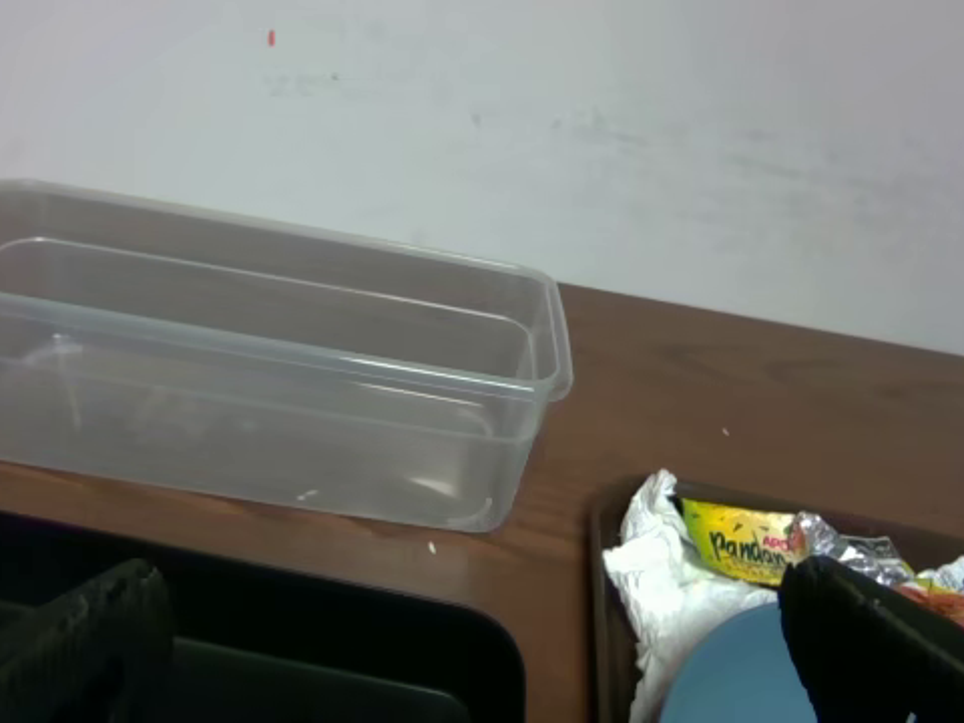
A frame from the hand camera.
With respect to the gripper tips, the lateral displacement of the black tray located at x=300, y=645 is 6.7 cm to the left.
The side offset from the fingertips to the blue plate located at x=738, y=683 works out to 10.7 cm to the right.
The gripper's remaining advance to be level with the blue plate is 10.7 cm.
